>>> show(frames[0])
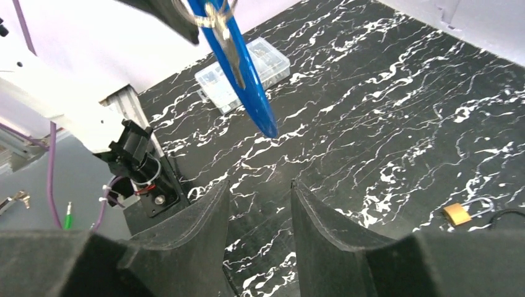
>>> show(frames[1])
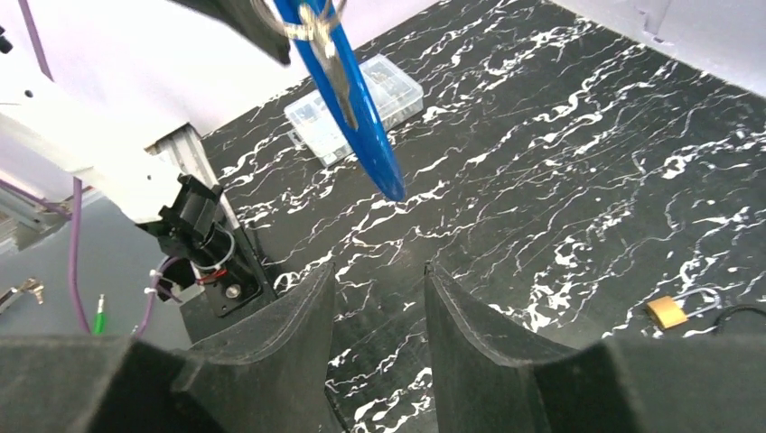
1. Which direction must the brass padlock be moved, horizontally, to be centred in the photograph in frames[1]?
left
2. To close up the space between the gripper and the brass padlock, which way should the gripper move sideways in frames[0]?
right
